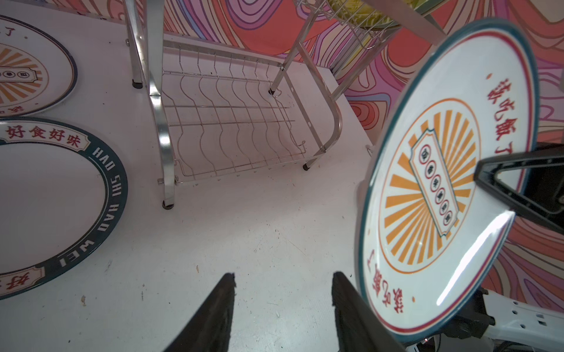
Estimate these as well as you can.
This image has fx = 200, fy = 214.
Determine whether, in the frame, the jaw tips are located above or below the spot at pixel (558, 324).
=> Above.
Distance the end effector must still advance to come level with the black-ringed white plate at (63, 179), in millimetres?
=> 170 millimetres.
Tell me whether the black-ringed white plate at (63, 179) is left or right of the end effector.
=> Left.
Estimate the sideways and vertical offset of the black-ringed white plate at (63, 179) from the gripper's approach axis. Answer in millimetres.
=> 287 millimetres left; 35 millimetres down.
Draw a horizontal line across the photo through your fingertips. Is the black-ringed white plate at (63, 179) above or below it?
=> Above.
